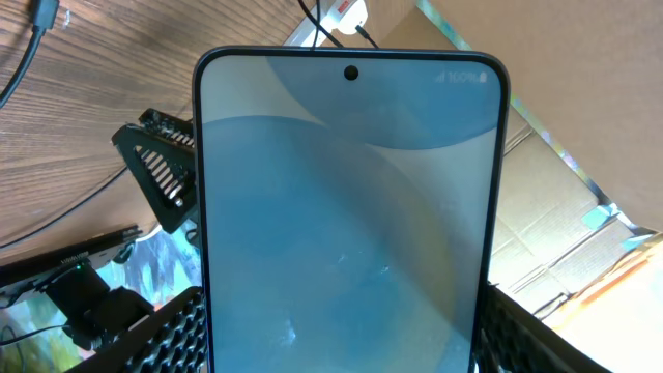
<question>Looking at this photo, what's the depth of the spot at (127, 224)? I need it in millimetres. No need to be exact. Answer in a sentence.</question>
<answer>The spot at (127, 224) lies at roughly 603 millimetres from the camera.</answer>
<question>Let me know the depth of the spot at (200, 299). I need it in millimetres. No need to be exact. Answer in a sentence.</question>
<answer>The estimated depth of the spot at (200, 299) from the camera is 89 millimetres.</answer>
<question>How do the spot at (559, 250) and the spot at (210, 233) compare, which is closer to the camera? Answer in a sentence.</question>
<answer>When the spot at (559, 250) and the spot at (210, 233) are compared by distance to the camera, the closer is the spot at (210, 233).</answer>
